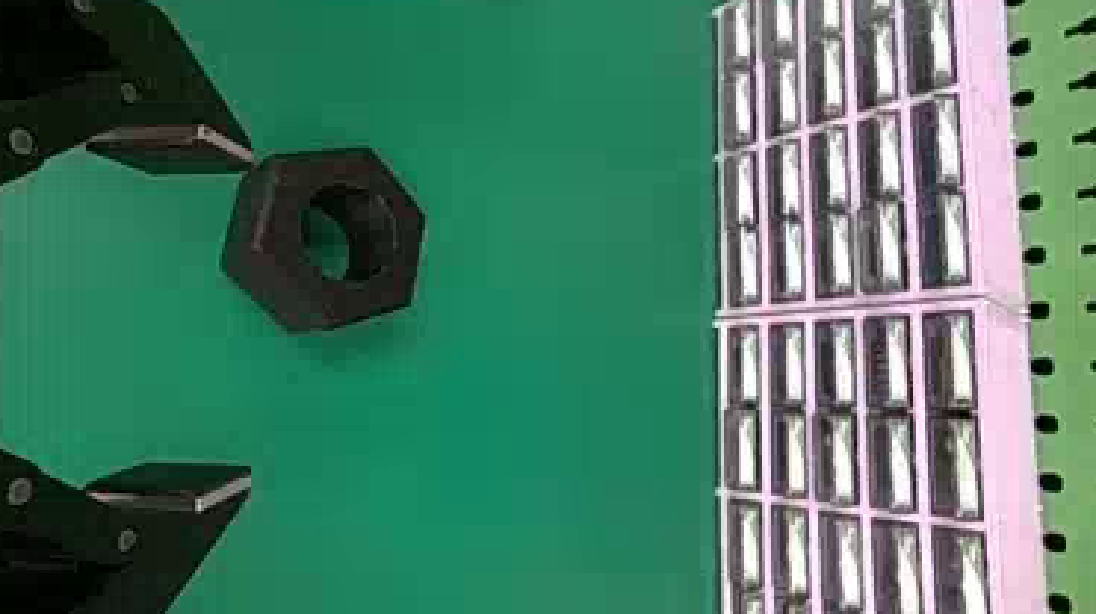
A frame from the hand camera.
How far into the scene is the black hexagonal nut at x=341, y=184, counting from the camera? Depth: 12.2 in.
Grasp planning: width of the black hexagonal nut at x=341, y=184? I'd put it at 3.9 in.
